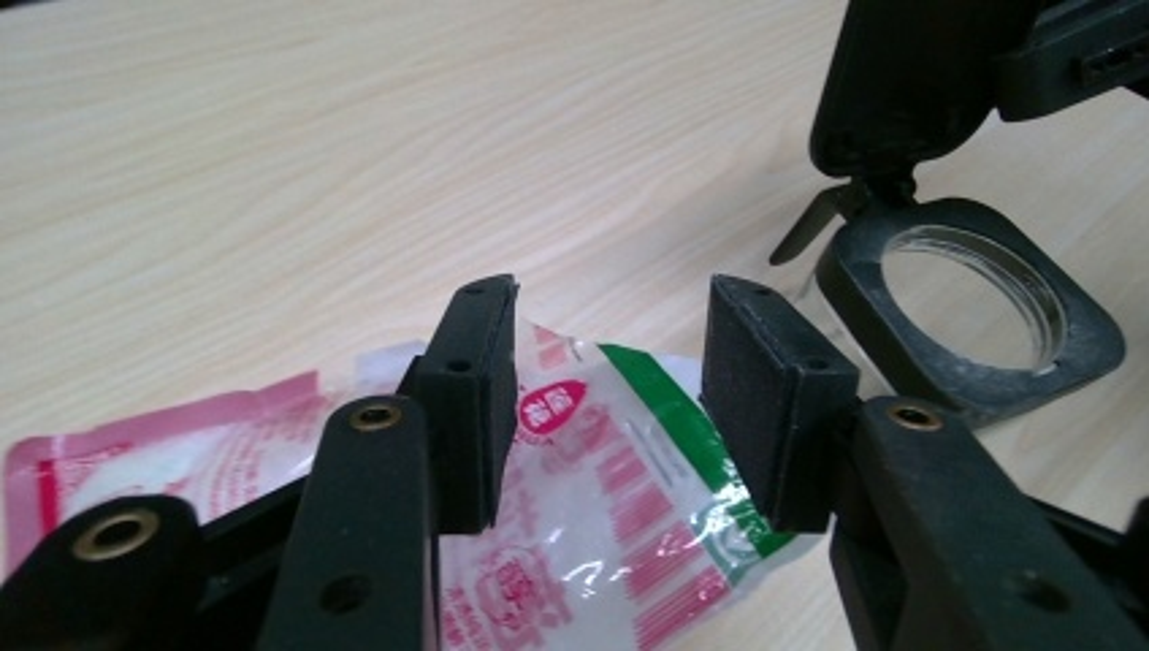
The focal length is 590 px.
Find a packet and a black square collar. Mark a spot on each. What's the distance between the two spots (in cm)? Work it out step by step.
Packet: pixel (611, 500), depth ≈ 15.7 cm
Black square collar: pixel (868, 291), depth ≈ 17.8 cm
Difference in the image plane ≈ 9.8 cm
Depth difference = 17.8 − 15.7 = 2.1 cm
Straight-line distance = √(difference in the image plane² + depth difference²) = √(9.8² + 2.1²) = 10.0 cm
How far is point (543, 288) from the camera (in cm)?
27.1
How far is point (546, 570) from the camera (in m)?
0.153
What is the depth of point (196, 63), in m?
0.341
